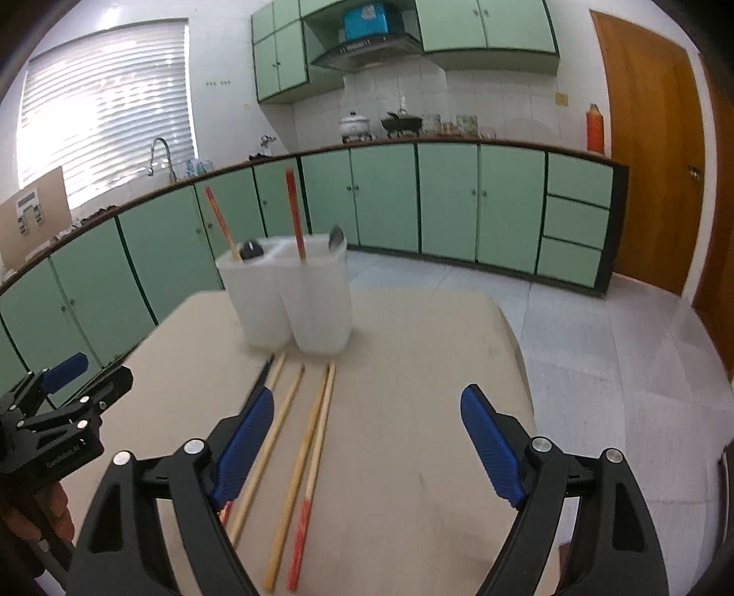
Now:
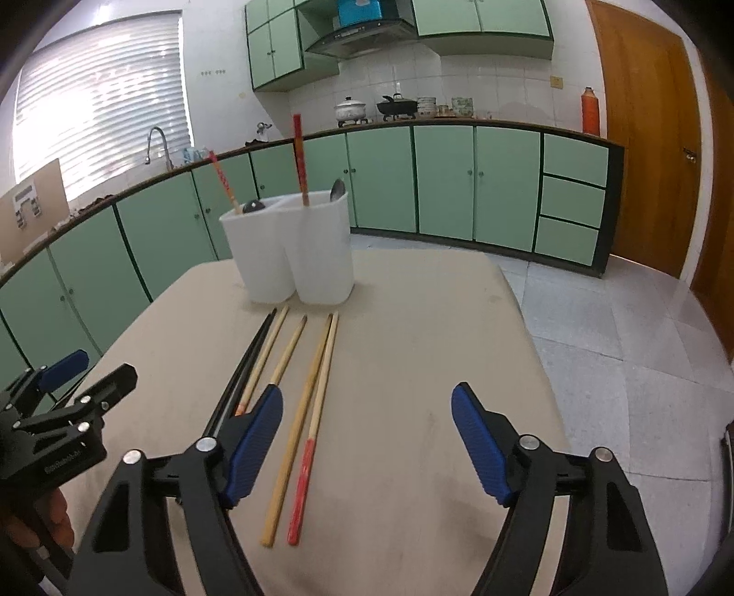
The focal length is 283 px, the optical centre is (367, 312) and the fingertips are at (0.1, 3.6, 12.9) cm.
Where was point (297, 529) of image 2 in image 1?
[296, 578]
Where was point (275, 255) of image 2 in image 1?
[273, 302]
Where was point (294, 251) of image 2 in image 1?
[291, 301]
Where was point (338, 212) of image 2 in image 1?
[336, 267]
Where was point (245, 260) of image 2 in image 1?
[242, 305]
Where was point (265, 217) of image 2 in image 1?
[262, 269]
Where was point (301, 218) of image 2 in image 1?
[298, 272]
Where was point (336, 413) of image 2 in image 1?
[332, 471]
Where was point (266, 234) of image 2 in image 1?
[263, 283]
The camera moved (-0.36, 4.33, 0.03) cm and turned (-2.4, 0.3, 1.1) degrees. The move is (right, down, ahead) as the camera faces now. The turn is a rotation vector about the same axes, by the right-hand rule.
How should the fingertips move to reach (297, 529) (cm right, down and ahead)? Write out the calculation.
In image 1: (296, 578)
Lens distortion: too large to triangulate
Depth ≈ 12.6 cm
Right of the camera ≈ -4.1 cm
Down from the camera ≈ 12.8 cm
From the fingertips = (right, down, depth) - fingertips = (-4.1, 12.8, 12.6) - (0.1, 3.6, 12.9) = (-4.2, 9.2, -0.3) cm
Between the fingers? no
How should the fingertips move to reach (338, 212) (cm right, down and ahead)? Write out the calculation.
In image 1: (336, 267)
Lens distortion: too large to triangulate
Depth ≈ 26.7 cm
Right of the camera ≈ -2.9 cm
Down from the camera ≈ -10.0 cm
From the fingertips = (right, down, depth) - fingertips = (-2.9, -10.0, 26.7) - (0.1, 3.6, 12.9) = (-3.0, -13.6, 13.8) cm
Between the fingers? no
